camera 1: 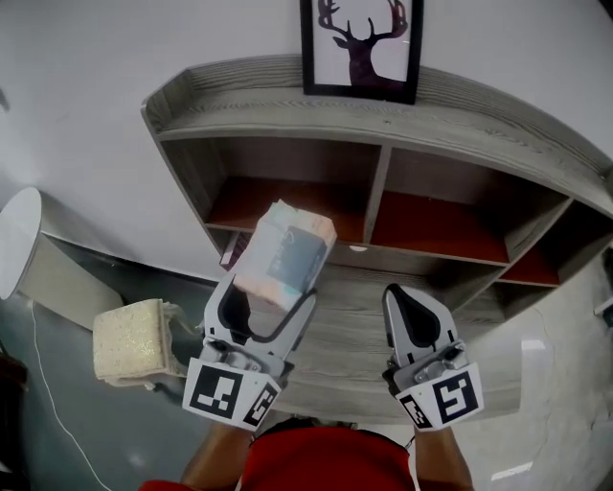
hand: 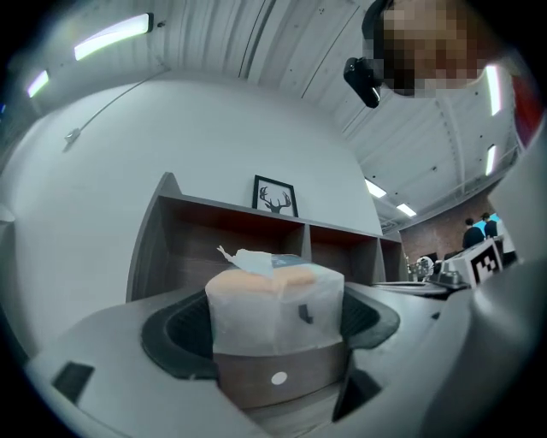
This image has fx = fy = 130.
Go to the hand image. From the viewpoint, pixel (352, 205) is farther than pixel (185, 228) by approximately 31 cm.
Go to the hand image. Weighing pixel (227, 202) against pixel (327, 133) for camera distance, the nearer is pixel (227, 202).
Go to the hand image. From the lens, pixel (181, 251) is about 28 cm away.
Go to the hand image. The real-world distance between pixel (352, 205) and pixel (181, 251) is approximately 73 cm.
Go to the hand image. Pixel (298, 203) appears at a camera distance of 48 cm.
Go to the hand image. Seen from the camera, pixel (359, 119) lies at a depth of 124 cm.
